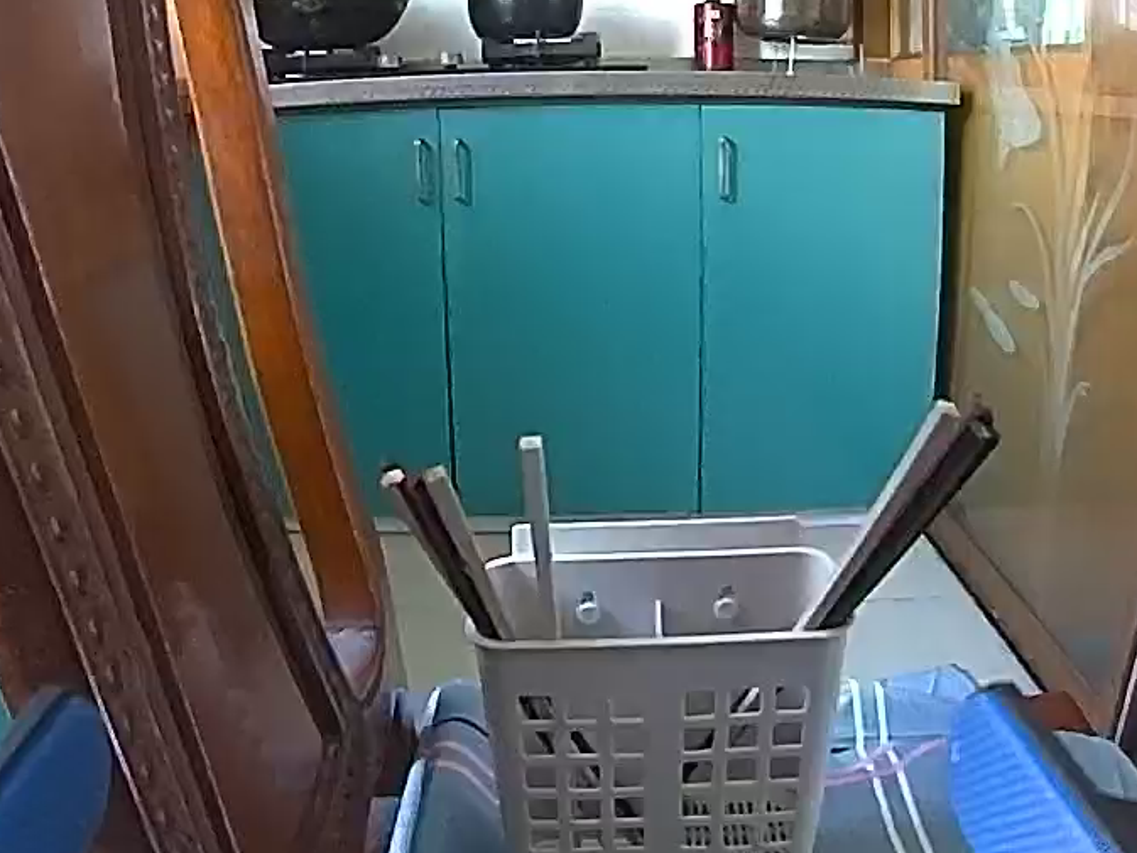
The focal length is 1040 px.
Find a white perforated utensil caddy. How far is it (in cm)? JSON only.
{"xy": [658, 744], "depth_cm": 38.4}
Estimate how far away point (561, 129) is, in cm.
161.5
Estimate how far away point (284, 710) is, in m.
0.357
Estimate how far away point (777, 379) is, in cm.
173.3
